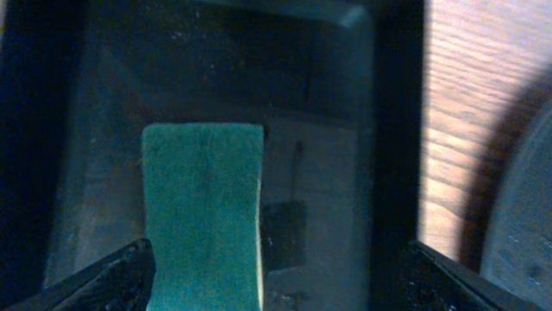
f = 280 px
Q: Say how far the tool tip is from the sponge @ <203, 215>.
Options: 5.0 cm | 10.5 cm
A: 5.0 cm
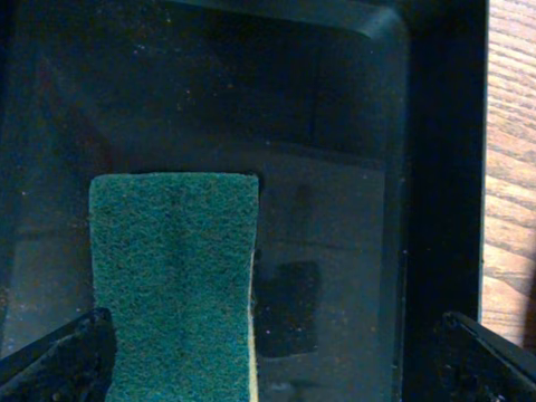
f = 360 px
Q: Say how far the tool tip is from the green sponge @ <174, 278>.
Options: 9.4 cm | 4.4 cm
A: 4.4 cm
